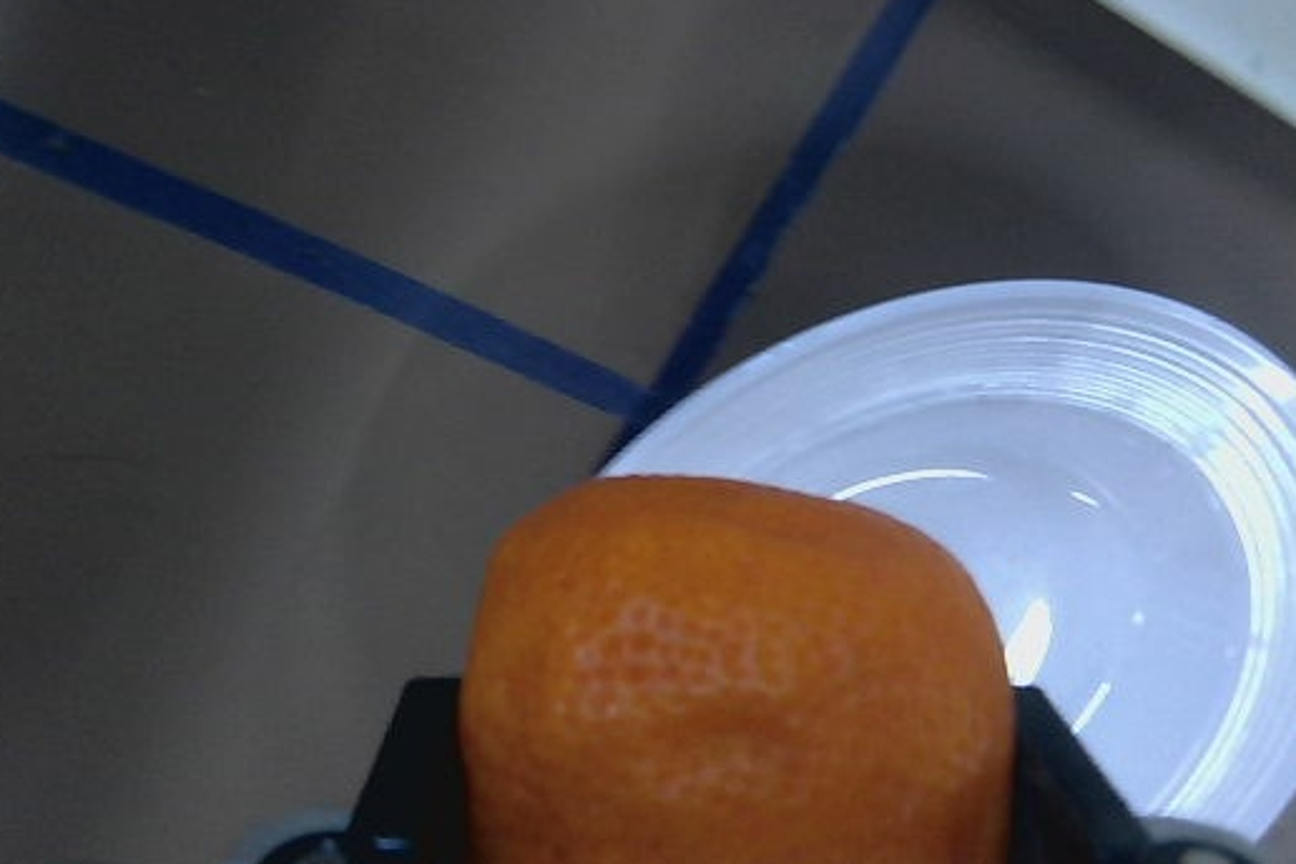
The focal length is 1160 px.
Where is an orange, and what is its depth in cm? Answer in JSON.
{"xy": [737, 696], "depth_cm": 13.6}
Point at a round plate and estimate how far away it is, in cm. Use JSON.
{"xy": [1139, 483], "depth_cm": 28.0}
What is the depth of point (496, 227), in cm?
24.8
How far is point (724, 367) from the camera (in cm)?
27.0
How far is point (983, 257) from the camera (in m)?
0.27
